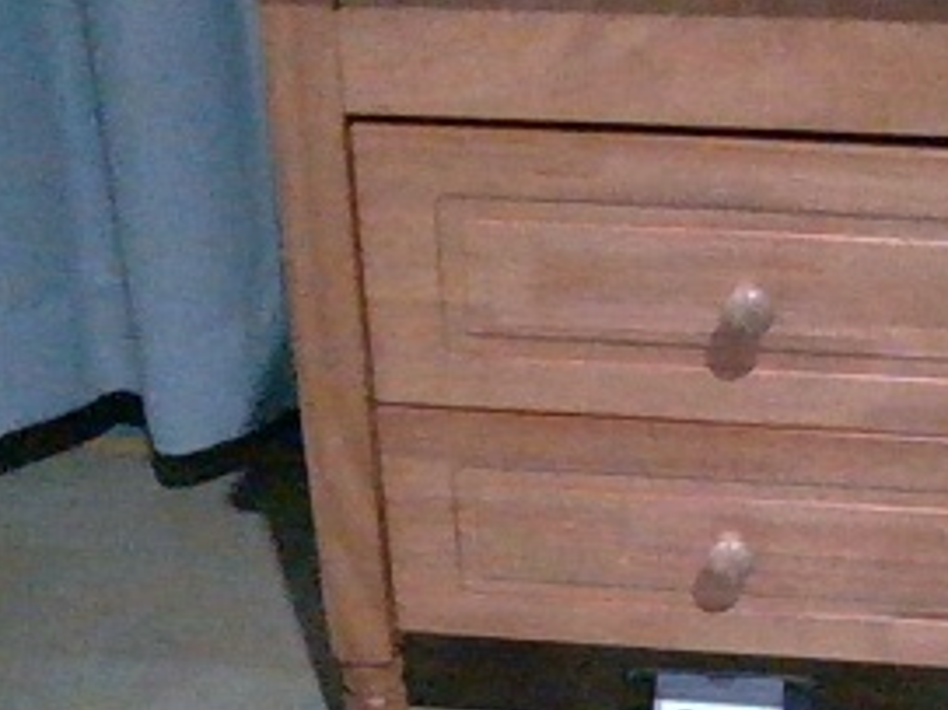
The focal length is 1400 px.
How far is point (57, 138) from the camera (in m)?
0.958
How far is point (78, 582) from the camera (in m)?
1.011
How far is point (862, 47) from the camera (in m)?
0.572
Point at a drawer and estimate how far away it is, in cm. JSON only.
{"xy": [645, 274], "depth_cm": 64.1}
